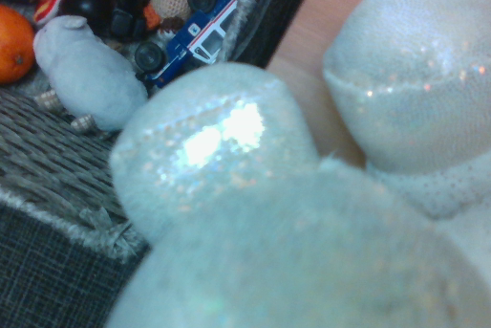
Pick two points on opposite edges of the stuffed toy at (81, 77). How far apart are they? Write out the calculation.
Physical size ≈ 8.5 cm
Endpoints: (51, 109), (110, 48)
Apparent size = √((110 - 51)² + (109 - 48)²) = 85 px
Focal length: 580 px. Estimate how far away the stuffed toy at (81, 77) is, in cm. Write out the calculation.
Depth = focal length × physical size / apparent size = 580 × 8.5 / 85 = 58.0 cm
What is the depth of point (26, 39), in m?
0.592
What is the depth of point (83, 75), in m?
0.558
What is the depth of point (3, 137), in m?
0.403
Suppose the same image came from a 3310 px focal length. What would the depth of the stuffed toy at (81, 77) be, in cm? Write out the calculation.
Depth = focal length × physical size / apparent size = 3310 × 8.5 / 85 = 331.0 cm
